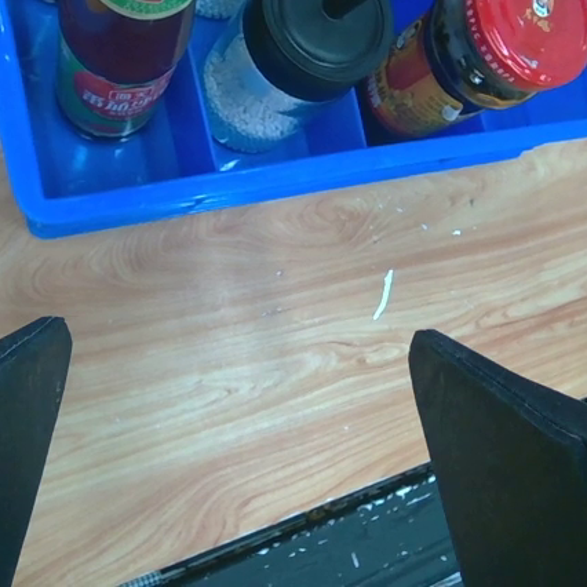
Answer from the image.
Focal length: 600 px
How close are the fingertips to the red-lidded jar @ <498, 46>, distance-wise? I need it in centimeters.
Around 17.7 cm, I'd say.

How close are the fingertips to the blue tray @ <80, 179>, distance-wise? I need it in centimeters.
Around 19.6 cm, I'd say.

